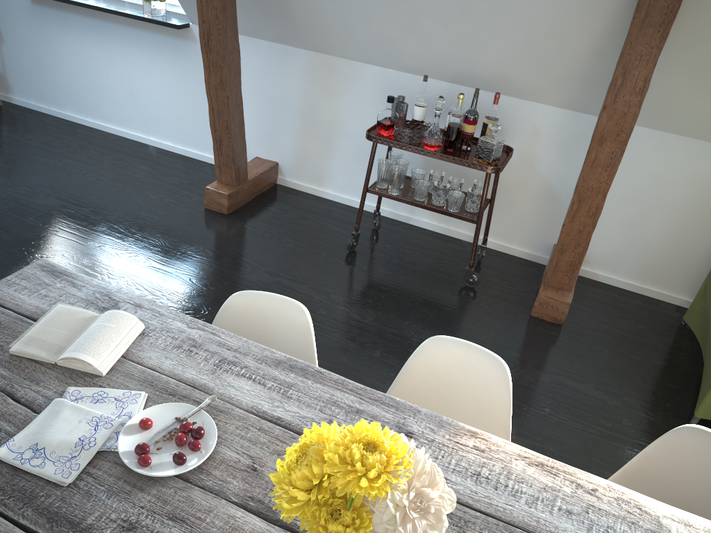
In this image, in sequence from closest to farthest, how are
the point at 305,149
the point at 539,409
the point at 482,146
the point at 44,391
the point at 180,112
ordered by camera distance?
the point at 44,391 → the point at 539,409 → the point at 482,146 → the point at 305,149 → the point at 180,112

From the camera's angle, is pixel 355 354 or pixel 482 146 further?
pixel 482 146

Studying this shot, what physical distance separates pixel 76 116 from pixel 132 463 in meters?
4.33

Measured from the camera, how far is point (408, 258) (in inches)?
145

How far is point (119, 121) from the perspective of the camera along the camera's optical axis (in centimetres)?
472

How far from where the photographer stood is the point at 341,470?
2.96ft

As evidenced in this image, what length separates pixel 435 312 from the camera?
3.24 meters

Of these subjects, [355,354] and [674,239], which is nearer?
[355,354]

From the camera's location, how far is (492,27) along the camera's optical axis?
3.02m

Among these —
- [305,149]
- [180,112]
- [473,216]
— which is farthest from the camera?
[180,112]

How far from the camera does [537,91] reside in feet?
10.9

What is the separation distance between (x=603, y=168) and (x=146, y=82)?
3.23 meters

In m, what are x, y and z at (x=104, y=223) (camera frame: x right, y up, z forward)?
(-1.47, 0.25, 3.62)

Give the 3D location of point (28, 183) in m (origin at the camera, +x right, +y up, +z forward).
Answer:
(-2.09, 0.53, 3.93)

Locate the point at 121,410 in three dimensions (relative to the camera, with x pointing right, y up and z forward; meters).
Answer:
(-0.53, -0.32, 1.39)

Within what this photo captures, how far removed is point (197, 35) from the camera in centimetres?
411

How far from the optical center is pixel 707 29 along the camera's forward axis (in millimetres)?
2550

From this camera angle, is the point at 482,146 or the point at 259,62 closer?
the point at 482,146

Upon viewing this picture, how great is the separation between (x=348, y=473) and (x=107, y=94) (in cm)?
447

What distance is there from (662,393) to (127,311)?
2.44 m

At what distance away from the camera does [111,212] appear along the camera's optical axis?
3739 mm

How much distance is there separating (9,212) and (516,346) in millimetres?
2967

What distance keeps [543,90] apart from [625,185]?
2.33 ft
